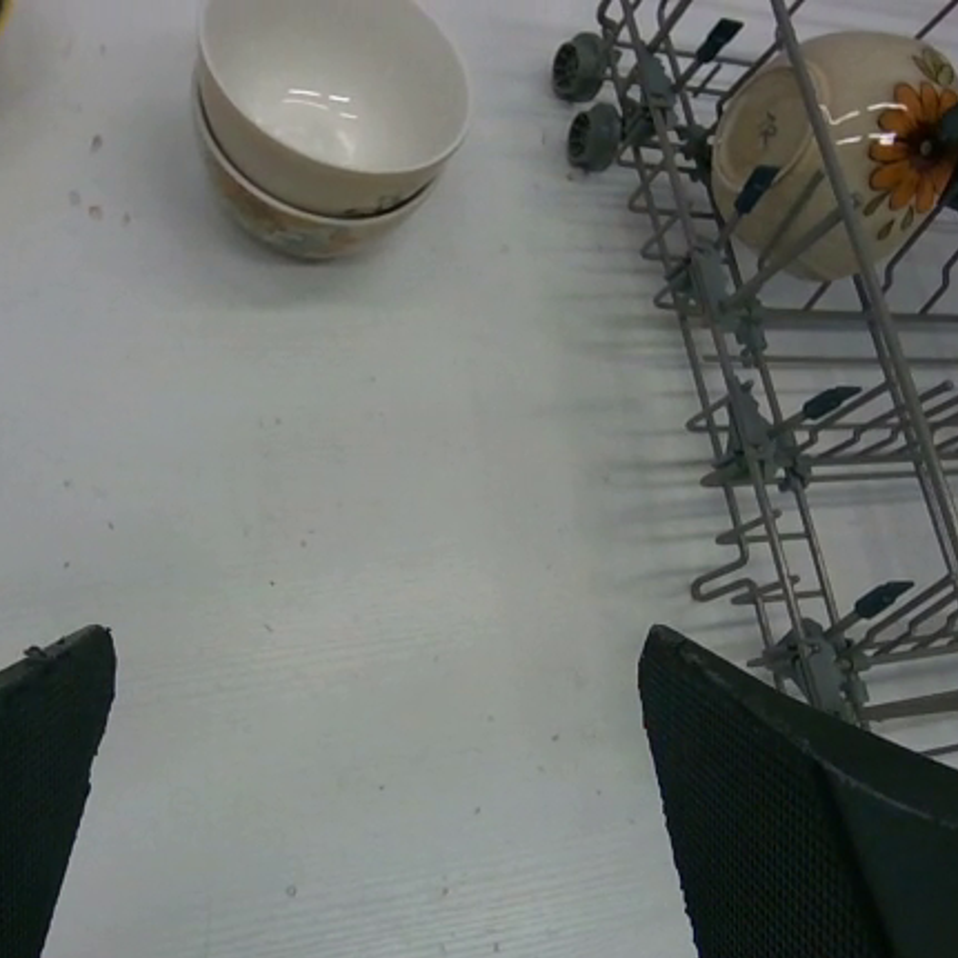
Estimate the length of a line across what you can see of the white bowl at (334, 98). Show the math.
Actual span ≈ 11.1 cm
Edges: (207, 107), (467, 107)
Span in the image = 467 - 207 = 260 px
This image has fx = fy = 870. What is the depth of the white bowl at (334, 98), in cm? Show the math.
Depth = focal length · actual span / span in the image = 870 · 11.1 / 260 = 37.1 cm
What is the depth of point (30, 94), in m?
0.404
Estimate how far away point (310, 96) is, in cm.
39.9
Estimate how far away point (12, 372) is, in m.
0.366
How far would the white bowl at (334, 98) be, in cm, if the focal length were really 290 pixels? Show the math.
Depth = focal length · actual span / span in the image = 290 · 11.1 / 260 = 12.4 cm
